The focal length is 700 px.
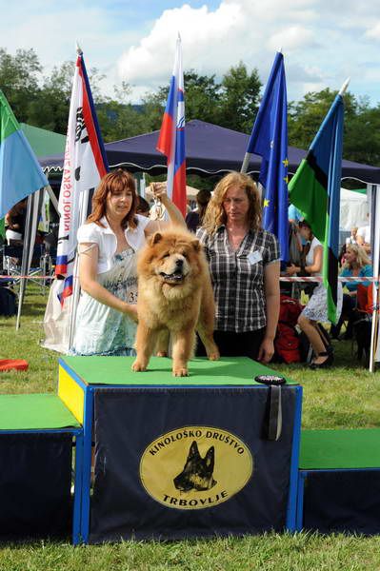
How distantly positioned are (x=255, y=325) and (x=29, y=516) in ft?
5.41

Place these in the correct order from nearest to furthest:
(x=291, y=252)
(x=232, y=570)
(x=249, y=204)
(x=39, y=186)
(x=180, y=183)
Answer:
(x=232, y=570)
(x=249, y=204)
(x=180, y=183)
(x=39, y=186)
(x=291, y=252)

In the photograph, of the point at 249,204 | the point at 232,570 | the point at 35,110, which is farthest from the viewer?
the point at 35,110

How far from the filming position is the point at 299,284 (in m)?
10.1

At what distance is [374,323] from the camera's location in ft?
27.8

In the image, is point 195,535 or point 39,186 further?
point 39,186

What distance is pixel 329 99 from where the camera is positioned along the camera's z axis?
6159 centimetres

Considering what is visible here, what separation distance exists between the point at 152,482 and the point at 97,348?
3.33 ft

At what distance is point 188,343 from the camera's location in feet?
11.4

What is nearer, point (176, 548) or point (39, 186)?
point (176, 548)

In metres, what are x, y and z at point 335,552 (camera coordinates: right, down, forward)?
(0.72, 1.31, 3.44)

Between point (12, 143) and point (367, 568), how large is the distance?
6.36m

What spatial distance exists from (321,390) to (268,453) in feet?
13.5

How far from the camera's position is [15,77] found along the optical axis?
61.3 metres

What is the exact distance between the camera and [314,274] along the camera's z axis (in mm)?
9367

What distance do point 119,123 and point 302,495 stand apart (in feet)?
212

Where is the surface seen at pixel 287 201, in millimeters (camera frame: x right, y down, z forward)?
(912, -791, 6562)

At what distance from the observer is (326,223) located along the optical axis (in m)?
6.28

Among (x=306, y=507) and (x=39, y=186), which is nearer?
(x=306, y=507)

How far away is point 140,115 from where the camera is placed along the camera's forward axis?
229 ft

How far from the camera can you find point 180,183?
659cm

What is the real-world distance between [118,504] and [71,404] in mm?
597

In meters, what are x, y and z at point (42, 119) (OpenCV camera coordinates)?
(-11.44, -12.88, 54.19)
